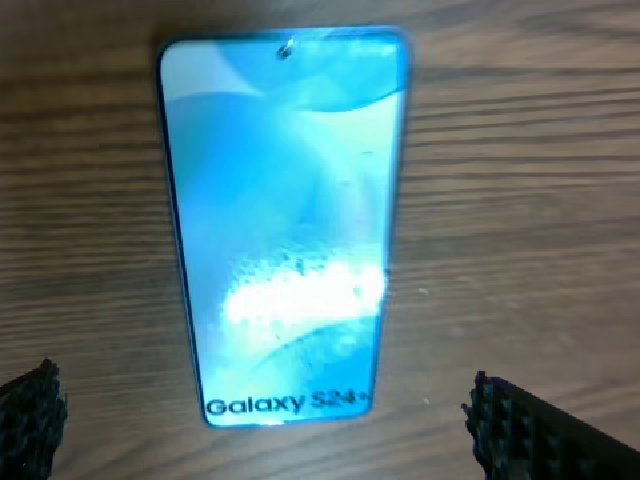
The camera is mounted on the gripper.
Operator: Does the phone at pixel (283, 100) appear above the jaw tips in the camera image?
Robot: Yes.
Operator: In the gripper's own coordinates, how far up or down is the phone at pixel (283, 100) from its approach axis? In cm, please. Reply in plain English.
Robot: It's 5.3 centimeters up in the gripper's frame.
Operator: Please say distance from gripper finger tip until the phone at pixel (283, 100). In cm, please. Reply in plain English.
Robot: roughly 8.1 centimeters
